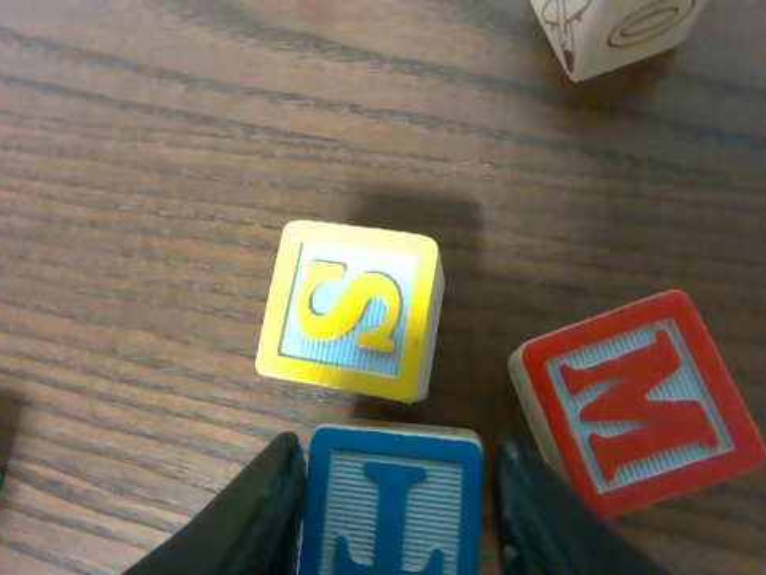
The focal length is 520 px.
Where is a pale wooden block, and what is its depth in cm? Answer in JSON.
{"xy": [607, 32], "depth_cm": 11.1}
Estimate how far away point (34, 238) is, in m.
0.143
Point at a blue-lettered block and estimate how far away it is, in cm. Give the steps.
Pixel: (394, 473)
Opposite edges: (309, 497), (481, 503)
Span in pixels = √((481 - 309)² + (503 - 497)²) = 172 px
Actual span ≈ 2.9 cm
Distance = focal length × actual span / span in pixels = 520 × 2.9 / 172 = 8.8 cm
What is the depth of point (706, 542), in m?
0.105
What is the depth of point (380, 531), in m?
0.084
